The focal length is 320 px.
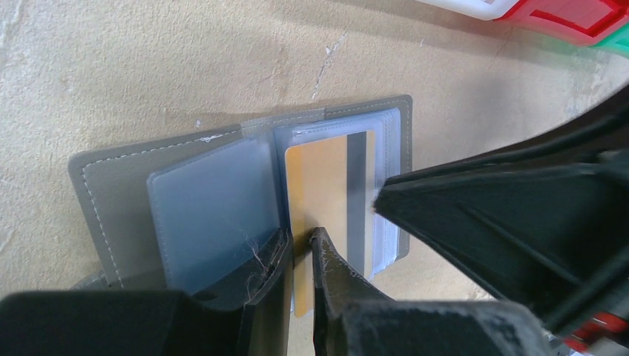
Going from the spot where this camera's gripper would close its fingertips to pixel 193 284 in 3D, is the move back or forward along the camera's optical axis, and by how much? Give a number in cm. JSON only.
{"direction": "back", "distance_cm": 1.9}

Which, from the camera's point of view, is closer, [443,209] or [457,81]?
[443,209]

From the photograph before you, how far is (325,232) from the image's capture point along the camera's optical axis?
0.132 meters

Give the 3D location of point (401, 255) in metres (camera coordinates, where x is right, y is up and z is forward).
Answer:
(0.054, -0.049, 0.208)

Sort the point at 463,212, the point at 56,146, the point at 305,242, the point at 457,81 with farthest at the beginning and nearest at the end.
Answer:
1. the point at 457,81
2. the point at 305,242
3. the point at 463,212
4. the point at 56,146

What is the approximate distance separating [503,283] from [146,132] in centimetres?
15.0

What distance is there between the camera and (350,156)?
15.7cm

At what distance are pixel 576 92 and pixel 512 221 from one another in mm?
264

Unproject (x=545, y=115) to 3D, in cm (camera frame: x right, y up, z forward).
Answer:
(19.8, 5.7, 27.5)

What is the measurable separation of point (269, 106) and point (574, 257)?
13.0cm

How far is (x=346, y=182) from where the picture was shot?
0.517 ft

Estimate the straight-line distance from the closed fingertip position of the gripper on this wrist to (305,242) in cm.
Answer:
0.4

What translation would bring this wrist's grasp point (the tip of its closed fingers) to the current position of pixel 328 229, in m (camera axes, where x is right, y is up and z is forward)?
(0.012, 0.001, 0.009)

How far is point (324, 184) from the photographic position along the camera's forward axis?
0.492 feet

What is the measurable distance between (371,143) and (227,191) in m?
0.076

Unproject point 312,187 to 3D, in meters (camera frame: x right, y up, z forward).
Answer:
(-0.003, -0.003, 0.147)

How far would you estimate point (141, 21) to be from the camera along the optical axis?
107mm

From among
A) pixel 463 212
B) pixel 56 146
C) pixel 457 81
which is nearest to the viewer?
pixel 56 146

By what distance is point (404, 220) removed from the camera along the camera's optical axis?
0.141m

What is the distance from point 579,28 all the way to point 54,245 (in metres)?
0.294

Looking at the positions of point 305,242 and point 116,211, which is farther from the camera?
point 305,242

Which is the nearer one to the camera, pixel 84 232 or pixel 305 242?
pixel 84 232

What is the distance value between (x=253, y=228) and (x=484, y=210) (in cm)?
9.5

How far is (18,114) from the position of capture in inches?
3.81

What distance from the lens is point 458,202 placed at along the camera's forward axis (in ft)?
0.417

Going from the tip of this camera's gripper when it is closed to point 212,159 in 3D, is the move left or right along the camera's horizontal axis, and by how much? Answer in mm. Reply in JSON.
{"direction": "left", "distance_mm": 35}

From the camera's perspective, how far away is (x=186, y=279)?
12.8 centimetres
